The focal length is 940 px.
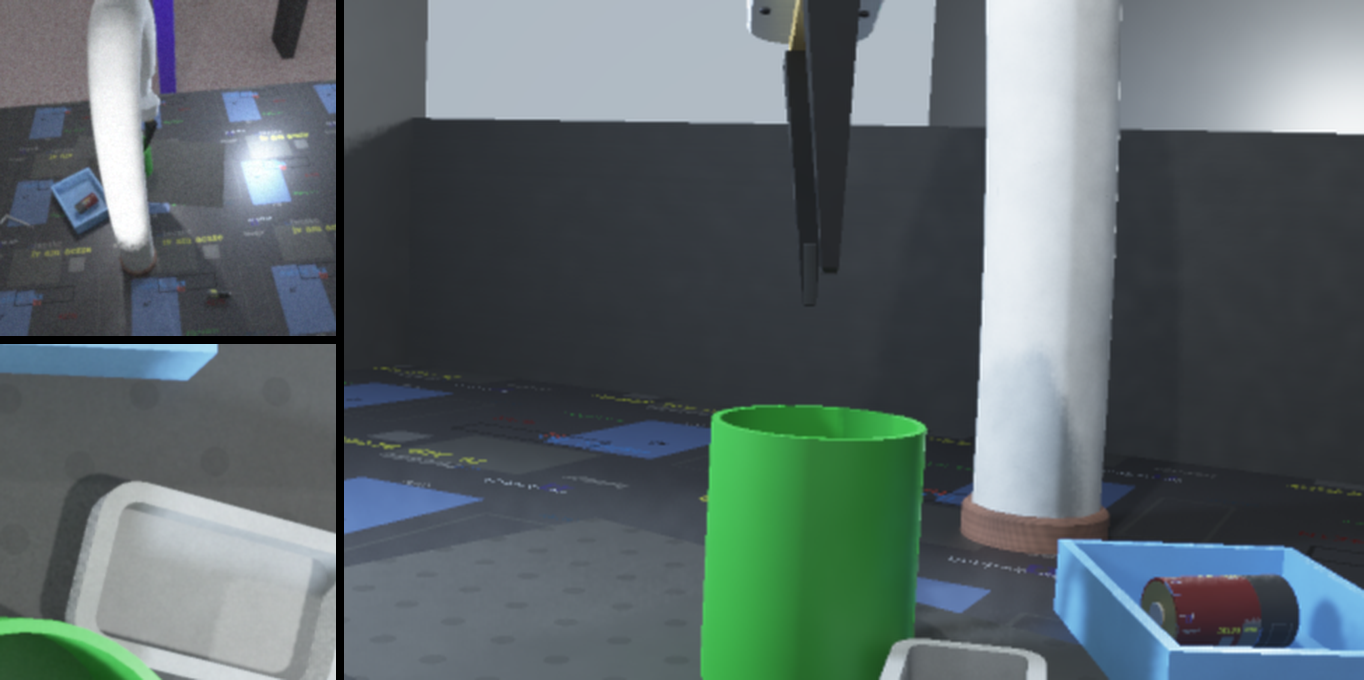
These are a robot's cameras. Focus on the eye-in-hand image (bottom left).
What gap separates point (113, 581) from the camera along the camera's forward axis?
32.4 cm

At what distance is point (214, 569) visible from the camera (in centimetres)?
33.3

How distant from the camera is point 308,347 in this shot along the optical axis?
0.353 m

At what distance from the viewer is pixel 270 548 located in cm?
33.9

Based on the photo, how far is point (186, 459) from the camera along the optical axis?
13.30 inches

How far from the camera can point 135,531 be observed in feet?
1.074
